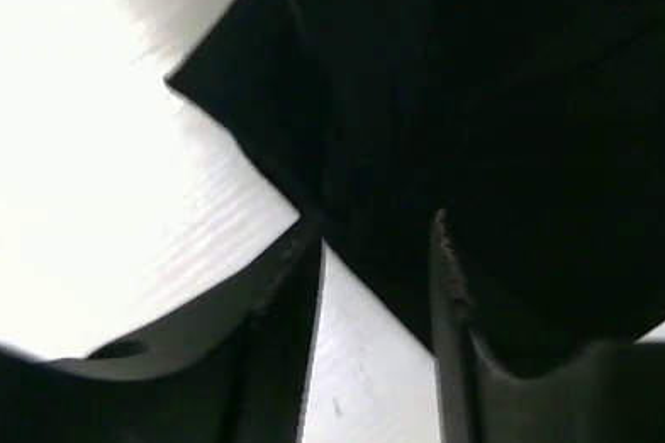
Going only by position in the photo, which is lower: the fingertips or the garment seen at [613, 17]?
In the photo, the fingertips appear lower than the garment seen at [613, 17].
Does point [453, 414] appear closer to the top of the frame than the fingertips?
No.
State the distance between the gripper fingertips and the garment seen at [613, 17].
It measures 12.0 cm.
